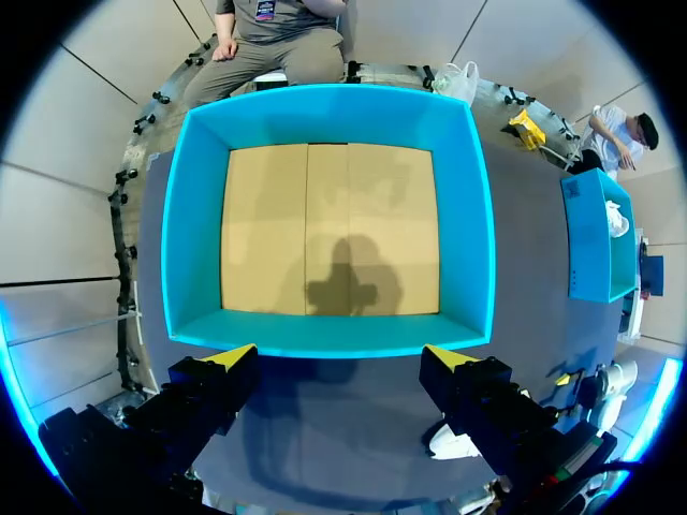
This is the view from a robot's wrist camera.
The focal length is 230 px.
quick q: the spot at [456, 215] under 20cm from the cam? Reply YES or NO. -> NO.
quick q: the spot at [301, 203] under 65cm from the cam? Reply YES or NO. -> YES.
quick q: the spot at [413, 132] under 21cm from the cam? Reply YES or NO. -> NO.
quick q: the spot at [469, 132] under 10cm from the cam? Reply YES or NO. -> NO.
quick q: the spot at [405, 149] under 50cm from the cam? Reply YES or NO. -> YES.
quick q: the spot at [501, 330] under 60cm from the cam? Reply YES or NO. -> YES.
